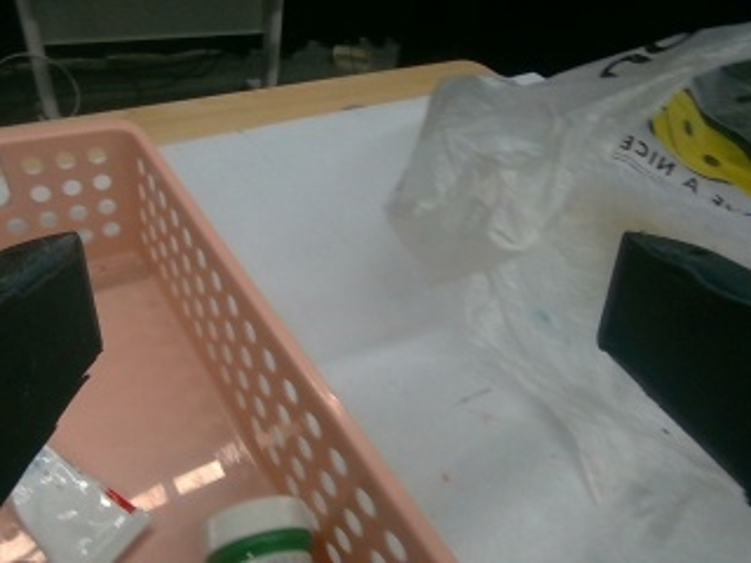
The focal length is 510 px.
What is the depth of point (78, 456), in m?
0.22
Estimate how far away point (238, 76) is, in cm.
180.9
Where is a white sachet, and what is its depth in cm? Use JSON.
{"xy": [78, 519], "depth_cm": 20.0}
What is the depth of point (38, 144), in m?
0.24
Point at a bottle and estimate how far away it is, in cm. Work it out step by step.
Pixel: (266, 531)
Opposite edges: (207, 528), (315, 528)
Size in the image = 315 - 207 = 108 px
Actual size ≈ 3.8 cm
Distance = focal length × actual size / size in the image = 510 × 3.8 / 108 = 17.9 cm
